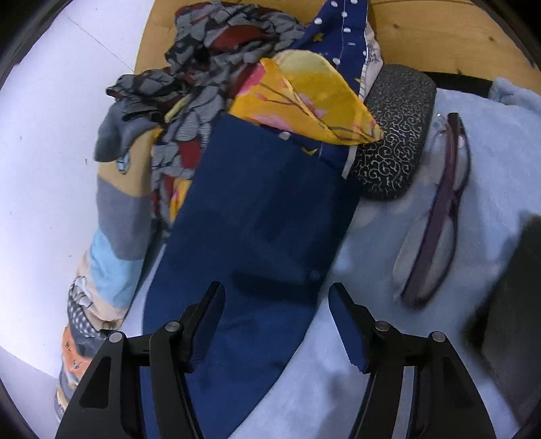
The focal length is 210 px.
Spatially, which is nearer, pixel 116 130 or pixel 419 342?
pixel 419 342

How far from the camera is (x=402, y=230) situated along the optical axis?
0.383ft

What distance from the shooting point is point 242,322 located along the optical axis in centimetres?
14.1

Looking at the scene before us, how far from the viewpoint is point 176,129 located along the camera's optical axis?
170mm

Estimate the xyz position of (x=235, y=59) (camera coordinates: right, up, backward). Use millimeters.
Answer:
(-35, 157, -140)

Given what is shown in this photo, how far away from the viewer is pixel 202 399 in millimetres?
133

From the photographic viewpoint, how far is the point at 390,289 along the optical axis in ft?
0.36

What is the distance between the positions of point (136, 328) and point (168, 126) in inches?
12.92

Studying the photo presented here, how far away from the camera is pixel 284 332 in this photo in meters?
0.13

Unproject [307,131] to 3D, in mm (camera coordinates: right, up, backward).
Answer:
(18, 54, -103)

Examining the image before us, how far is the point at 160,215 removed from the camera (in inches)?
8.61

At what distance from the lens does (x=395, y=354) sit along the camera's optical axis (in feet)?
0.18

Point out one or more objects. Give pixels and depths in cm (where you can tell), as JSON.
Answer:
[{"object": "black embossed glasses case", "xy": [392, 134]}, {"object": "yellow floral cloth", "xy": [304, 101], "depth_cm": 10.4}]

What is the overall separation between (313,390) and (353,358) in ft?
0.22

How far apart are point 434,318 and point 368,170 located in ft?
0.33

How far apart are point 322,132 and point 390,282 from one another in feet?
0.32

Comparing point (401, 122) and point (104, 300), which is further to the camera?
point (104, 300)

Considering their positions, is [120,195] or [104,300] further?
[104,300]
